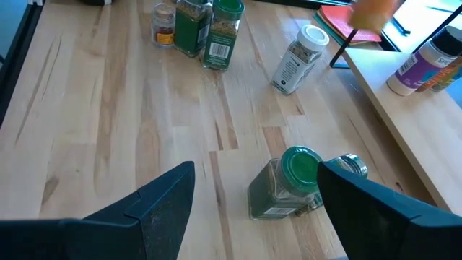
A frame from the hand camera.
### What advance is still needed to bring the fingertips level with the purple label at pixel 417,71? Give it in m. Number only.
0.298

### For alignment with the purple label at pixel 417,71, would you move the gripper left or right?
right

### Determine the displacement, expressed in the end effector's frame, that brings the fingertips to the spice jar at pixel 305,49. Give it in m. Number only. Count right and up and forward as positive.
[0.091, 0.048, 0.263]

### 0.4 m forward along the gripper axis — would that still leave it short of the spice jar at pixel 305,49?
No

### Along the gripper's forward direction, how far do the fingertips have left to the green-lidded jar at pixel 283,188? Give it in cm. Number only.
7.9

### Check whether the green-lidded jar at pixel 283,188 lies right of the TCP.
Yes

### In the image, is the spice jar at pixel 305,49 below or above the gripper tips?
Above

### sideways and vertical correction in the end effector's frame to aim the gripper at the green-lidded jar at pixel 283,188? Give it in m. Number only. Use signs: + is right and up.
[0.031, -0.063]

